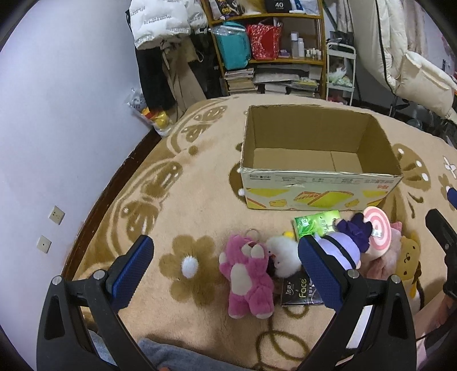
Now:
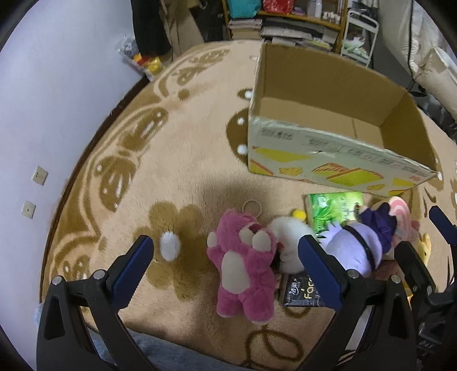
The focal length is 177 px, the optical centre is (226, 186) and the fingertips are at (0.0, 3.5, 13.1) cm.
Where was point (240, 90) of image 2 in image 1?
[237, 144]
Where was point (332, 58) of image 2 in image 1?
[303, 107]
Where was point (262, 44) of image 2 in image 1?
[249, 105]
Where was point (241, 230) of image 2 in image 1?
[243, 246]
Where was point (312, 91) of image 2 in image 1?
[293, 138]
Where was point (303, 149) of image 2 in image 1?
[280, 185]
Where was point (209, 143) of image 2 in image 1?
[216, 188]
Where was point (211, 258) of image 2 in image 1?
[222, 271]
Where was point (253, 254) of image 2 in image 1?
[252, 262]
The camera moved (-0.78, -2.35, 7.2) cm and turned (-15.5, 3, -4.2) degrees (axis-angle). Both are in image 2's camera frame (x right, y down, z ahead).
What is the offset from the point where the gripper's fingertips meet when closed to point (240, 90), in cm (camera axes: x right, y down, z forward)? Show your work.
Match in image 1: (237, 144)
Lens distortion: too large to triangulate
Depth: about 28.9 cm
Right of the camera: about 2.5 cm
Down from the camera: about -17.7 cm
Offset = (right, down, depth) - fingertips = (2.5, -17.7, 28.9) - (0.0, 3.5, 13.1) = (2.5, -21.2, 15.8) cm
Is that point where the fingertips would close? no
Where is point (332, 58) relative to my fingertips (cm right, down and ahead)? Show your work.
Match in image 1: (303, 107)
Lens distortion: too large to triangulate
Depth: about 15.3 cm
Right of the camera: about 13.9 cm
Down from the camera: about -16.8 cm
Offset = (right, down, depth) - fingertips = (13.9, -16.8, 15.3) - (0.0, 3.5, 13.1) = (13.9, -20.3, 2.2) cm
Is that point where the fingertips would close? no
